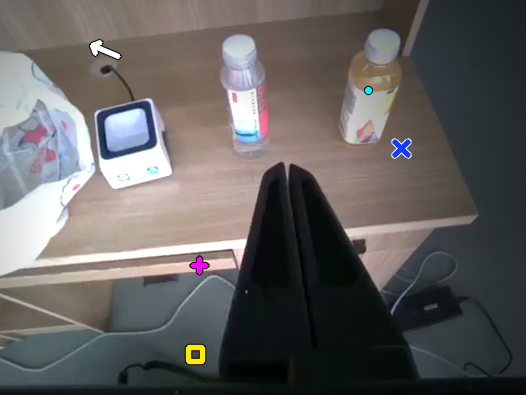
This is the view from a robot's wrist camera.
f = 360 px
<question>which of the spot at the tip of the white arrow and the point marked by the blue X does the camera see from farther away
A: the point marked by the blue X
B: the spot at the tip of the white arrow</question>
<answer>B</answer>
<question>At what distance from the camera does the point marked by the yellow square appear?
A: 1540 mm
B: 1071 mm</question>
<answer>B</answer>
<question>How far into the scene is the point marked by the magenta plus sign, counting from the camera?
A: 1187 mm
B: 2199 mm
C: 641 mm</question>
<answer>C</answer>
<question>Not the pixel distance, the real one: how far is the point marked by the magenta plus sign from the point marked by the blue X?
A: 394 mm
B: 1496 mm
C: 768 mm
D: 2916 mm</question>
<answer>A</answer>
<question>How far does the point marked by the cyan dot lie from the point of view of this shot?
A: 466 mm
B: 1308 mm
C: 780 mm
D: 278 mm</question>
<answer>A</answer>
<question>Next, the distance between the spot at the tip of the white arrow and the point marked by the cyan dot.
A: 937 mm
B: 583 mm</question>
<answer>B</answer>
